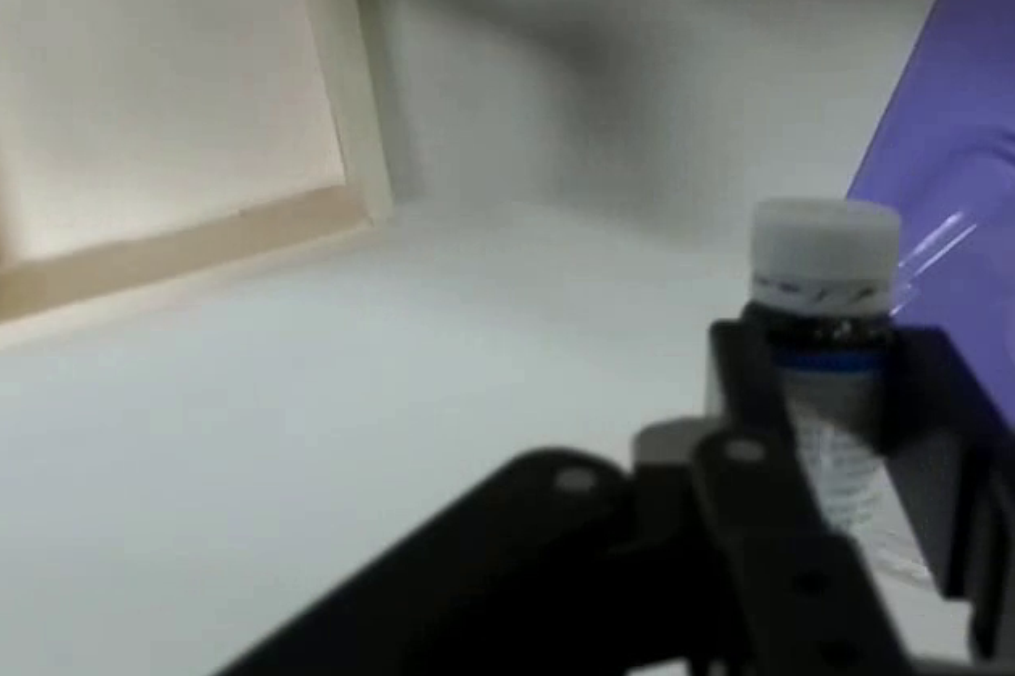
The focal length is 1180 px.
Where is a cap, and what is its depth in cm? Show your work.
Position in the image: (827, 239)
Opposite edges: (751, 257), (898, 257)
Size in the image = 898 - 751 = 147 px
Actual size: about 2.1 cm
Distance = focal length * actual size / size in the image = 1180 * 2.1 / 147 = 16.9 cm
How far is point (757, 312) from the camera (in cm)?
17.1
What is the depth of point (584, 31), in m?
0.307
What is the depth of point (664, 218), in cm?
34.1
